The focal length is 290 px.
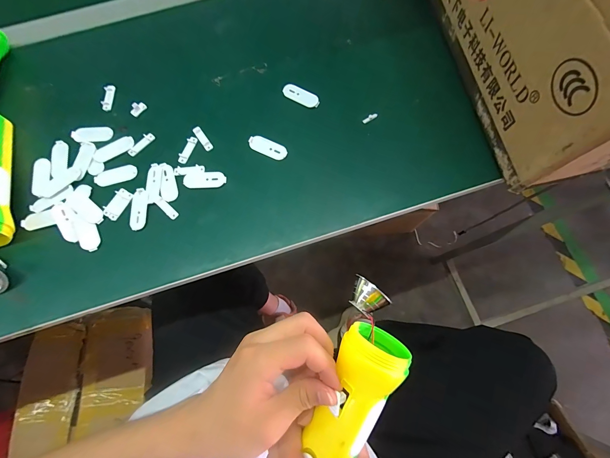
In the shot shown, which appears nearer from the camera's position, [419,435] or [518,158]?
[518,158]

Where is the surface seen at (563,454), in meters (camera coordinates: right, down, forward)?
(0.536, 0.469, 0.593)

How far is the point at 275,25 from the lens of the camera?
16.01 inches

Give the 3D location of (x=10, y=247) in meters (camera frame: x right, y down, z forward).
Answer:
(-0.337, 0.021, 0.327)

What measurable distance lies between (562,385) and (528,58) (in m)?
1.21

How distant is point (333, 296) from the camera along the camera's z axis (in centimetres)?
109.3

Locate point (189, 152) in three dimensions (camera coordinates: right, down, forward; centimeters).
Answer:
(-14.5, -9.6, 35.8)

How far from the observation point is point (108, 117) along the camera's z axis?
376 millimetres

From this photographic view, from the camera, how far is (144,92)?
0.39m

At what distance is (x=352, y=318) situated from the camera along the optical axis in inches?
33.81

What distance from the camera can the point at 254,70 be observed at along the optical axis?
39.0 centimetres

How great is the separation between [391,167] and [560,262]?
1.11 m

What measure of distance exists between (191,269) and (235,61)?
286 mm

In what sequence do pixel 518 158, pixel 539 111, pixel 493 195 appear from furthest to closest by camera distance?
pixel 493 195, pixel 518 158, pixel 539 111

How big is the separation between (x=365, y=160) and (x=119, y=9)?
43.8 cm

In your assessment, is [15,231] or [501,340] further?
[501,340]

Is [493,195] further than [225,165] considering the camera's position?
Yes

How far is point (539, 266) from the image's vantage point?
106.6cm

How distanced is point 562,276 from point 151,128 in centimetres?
135.4

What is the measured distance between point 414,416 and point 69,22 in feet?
3.05

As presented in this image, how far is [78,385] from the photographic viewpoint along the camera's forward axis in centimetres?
75.1

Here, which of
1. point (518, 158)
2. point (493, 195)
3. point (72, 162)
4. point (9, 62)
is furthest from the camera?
point (493, 195)

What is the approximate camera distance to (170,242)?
32.9 centimetres
